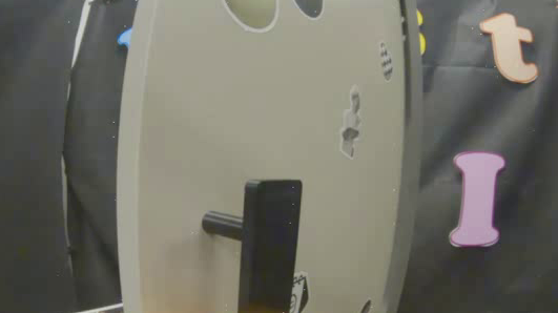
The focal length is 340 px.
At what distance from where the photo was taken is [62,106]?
1.078m

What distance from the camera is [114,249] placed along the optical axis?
1.039 meters

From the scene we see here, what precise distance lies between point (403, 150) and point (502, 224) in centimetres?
75.3

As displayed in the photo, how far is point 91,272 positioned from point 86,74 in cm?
84.9

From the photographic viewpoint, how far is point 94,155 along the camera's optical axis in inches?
42.47

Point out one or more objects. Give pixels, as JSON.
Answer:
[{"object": "grey cabinet door", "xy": [260, 101]}]

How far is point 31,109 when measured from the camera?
0.970 m

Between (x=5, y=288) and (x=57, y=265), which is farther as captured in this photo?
(x=57, y=265)

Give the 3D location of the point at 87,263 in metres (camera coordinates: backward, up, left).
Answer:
(-1.062, -0.430, 0.701)

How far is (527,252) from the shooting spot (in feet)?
2.789

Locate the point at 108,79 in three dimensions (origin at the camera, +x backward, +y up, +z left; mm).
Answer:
(-1102, 335, 598)

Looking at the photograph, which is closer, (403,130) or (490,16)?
(403,130)

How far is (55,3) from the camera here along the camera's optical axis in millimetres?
1002

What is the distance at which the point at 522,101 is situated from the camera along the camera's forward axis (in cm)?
89.8

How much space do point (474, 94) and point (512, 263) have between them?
0.621 meters

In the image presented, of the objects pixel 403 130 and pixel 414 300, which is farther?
pixel 414 300

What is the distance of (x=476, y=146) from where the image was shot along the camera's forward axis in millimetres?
937

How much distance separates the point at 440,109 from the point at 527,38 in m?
0.491
